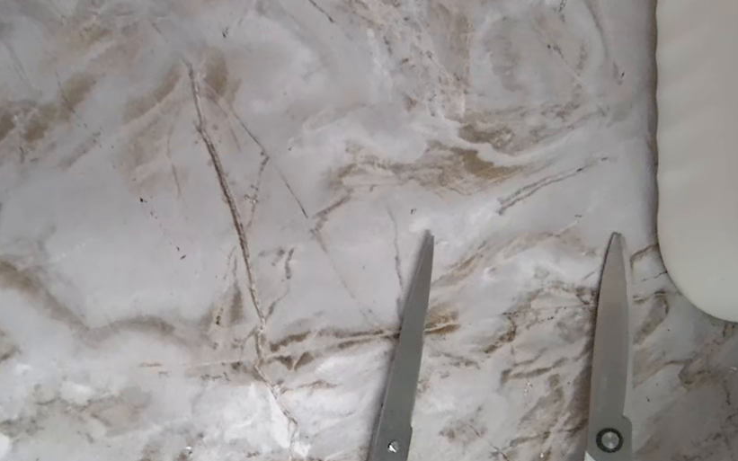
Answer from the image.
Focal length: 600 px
| the point at (403,321) depth value (millimeters) | 238 |
| the point at (557,177) or the point at (185,122) in front | point at (185,122) |
| depth at the point at (182,187) (millimeters) | 221 |
